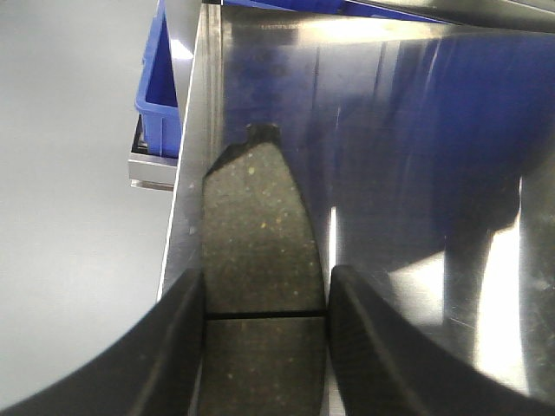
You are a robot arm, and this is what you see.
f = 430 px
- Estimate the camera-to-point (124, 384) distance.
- I'd say 0.064 m.
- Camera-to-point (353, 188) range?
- Estimated at 0.367 m.
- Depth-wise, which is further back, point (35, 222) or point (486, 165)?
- Point (35, 222) is the farther one.
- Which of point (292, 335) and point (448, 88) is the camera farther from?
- That would be point (448, 88).
